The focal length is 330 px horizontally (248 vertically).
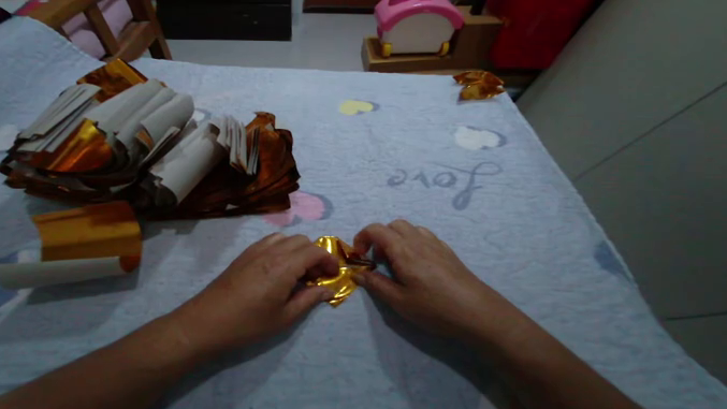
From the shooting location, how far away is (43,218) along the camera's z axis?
28.6cm

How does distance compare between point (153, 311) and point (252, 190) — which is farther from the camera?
point (252, 190)

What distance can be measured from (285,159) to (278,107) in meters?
0.182

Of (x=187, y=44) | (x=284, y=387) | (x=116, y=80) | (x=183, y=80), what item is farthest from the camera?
(x=187, y=44)

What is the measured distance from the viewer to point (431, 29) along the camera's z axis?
89.1cm

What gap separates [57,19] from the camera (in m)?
0.421

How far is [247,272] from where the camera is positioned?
0.830ft

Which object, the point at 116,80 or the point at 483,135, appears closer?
the point at 116,80

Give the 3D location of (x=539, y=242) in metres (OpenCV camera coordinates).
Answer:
(0.172, 0.046, 0.389)

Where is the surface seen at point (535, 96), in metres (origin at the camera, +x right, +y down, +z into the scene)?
(0.517, -0.445, 1.061)

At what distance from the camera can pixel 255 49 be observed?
1625 millimetres

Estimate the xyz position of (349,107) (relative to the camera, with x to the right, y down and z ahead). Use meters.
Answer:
(-0.020, -0.194, 0.481)

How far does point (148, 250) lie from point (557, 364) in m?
0.326

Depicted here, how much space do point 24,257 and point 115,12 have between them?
2.722 feet

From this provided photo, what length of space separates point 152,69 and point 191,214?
383 mm

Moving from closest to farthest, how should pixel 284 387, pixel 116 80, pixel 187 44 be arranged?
pixel 284 387, pixel 116 80, pixel 187 44

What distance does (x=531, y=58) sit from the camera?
3.102 ft

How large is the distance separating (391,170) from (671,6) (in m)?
0.814

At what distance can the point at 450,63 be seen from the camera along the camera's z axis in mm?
1018

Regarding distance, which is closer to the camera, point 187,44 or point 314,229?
point 314,229

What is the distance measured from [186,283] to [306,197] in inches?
6.25

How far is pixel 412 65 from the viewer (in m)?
1.024

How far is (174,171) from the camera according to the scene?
261 millimetres
